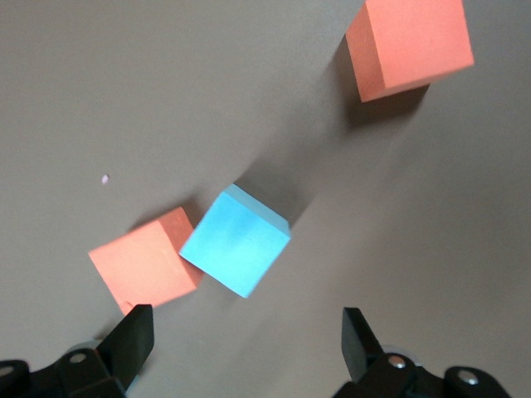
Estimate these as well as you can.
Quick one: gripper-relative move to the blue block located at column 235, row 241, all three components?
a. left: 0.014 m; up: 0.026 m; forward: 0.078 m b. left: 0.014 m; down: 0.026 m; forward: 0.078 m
a

